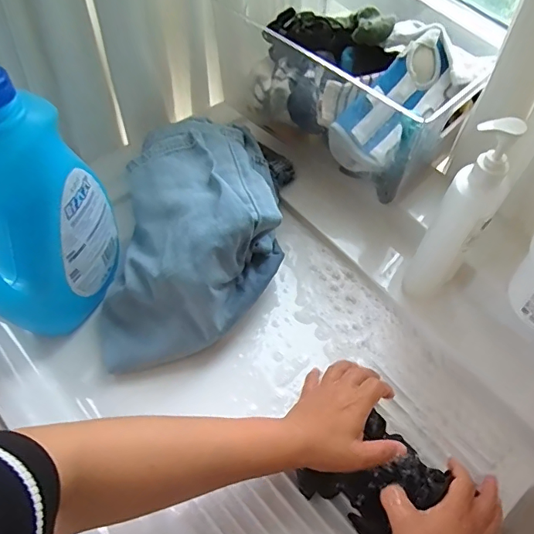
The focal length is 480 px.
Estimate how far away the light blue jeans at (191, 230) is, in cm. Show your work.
Opposite edges: (203, 118), (155, 367)
Real size ≈ 31.9 cm
Apparent size = √((203 - 155)² + (367 - 118)²) = 254 px
Depth = focal length × real size / apparent size = 480 × 31.9 / 254 = 60.3 cm
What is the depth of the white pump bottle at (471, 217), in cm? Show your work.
Opposite edges: (513, 117), (423, 297)
Real size ≈ 22.1 cm
Apparent size = √((513 - 423)² + (297 - 117)²) = 201 px
Depth = focal length × real size / apparent size = 480 × 22.1 / 201 = 52.8 cm
